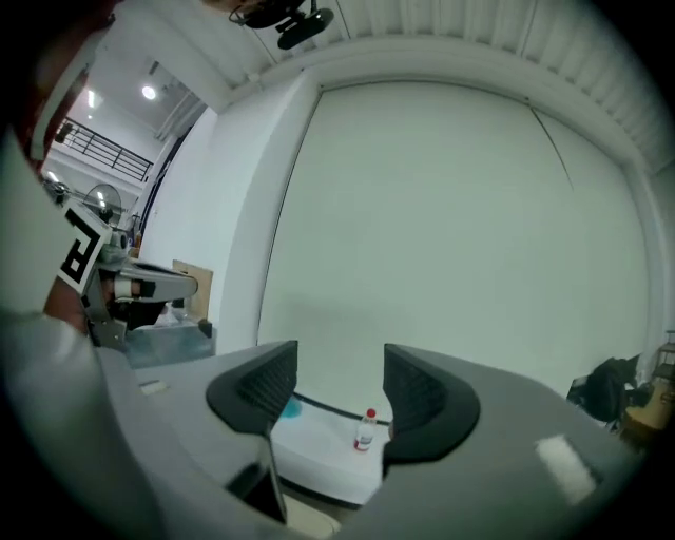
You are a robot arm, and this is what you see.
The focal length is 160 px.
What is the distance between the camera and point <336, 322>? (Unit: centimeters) 62.6 centimeters
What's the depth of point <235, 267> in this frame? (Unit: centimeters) 61.0 centimeters
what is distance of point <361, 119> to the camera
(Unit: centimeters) 74.5 centimeters
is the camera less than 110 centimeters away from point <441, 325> Yes
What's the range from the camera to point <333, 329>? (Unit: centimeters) 62.5 centimeters
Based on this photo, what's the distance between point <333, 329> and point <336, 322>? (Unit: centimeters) 3.4 centimeters
